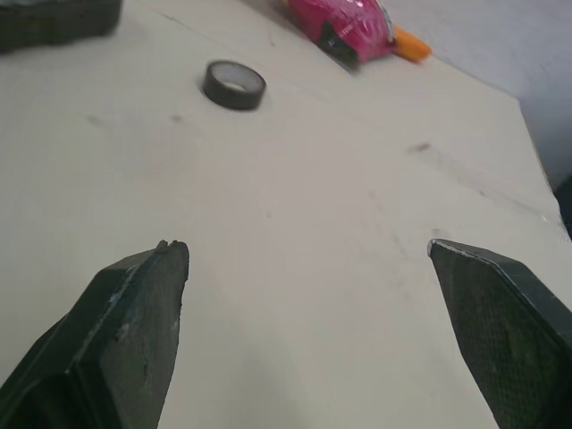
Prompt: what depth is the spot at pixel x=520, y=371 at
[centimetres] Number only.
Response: 6.3

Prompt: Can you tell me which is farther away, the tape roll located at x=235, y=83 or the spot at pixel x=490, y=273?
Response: tape roll located at x=235, y=83

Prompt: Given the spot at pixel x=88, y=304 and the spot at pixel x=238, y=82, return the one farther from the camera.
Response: spot at pixel x=238, y=82

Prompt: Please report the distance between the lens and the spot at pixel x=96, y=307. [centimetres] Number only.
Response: 6.1

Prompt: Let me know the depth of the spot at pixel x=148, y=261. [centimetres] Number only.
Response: 7.6

